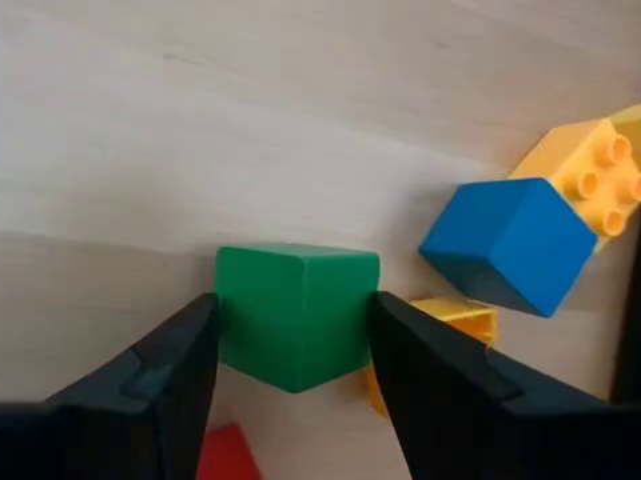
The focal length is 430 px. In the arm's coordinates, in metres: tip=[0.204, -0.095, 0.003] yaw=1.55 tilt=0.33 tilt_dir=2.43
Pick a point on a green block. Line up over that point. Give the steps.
Green block: at (297, 310)
Spot straight below the gripper: (302, 314)
Error right in the picture ≈ -0.007 m
Error up in the picture ≈ 0.006 m
Picture right, in the arm's axes = (cos(yaw), sin(yaw)) = (cos(1.55), sin(1.55)) = (0.021, 1.000)
Picture up, in the arm's axes = (-sin(yaw), cos(yaw)) = (-1.000, 0.021)
Move = error right × picture right + error up × picture up = -0.007 × (0.021, 1.000) + 0.006 × (-1.000, 0.021) = (-0.006, -0.007) m
Target = tip + move = (0.204, -0.095) + (-0.006, -0.007) = (0.198, -0.102) m
Distance to move = √((-0.006)² + (-0.007)²) = 0.009 m
Already lined up (within 0.02 m)? 0.009 < 0.02, so yes
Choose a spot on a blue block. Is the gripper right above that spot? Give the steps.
Blue block: at (506, 243)
Spot straight below the gripper: (302, 314)
Error right in the picture ≈ 0.056 m
Error up in the picture ≈ 0.018 m
Picture right, in the arm's axes = (cos(yaw), sin(yaw)) = (cos(1.55), sin(1.55)) = (0.021, 1.000)
Picture up, in the arm's axes = (-sin(yaw), cos(yaw)) = (-1.000, 0.021)
Move = error right × picture right + error up × picture up = 0.056 × (0.021, 1.000) + 0.018 × (-1.000, 0.021) = (-0.017, 0.056) m
Target = tip + move = (0.204, -0.095) + (-0.017, 0.056) = (0.187, -0.039) m
Distance to move = √((-0.017)² + 0.056²) = 0.059 m
Lined up (within 0.02 m)? 0.059 ≥ 0.02, so no
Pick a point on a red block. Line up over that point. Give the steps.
Red block: at (226, 458)
Spot straight below the gripper: (302, 314)
Error right in the picture ≈ -0.019 m
Error up in the picture ≈ -0.040 m
Picture right, in the arm's axes = (cos(yaw), sin(yaw)) = (cos(1.55), sin(1.55)) = (0.021, 1.000)
Picture up, in the arm's axes = (-sin(yaw), cos(yaw)) = (-1.000, 0.021)
Move = error right × picture right + error up × picture up = -0.019 × (0.021, 1.000) + (-0.040) × (-1.000, 0.021) = (0.040, -0.020) m
Target = tip + move = (0.204, -0.095) + (0.040, -0.020) = (0.244, -0.115) m
Distance to move = √(0.040² + (-0.020)²) = 0.045 m
Already lined up (within 0.02 m)? 0.045 ≥ 0.02, so no
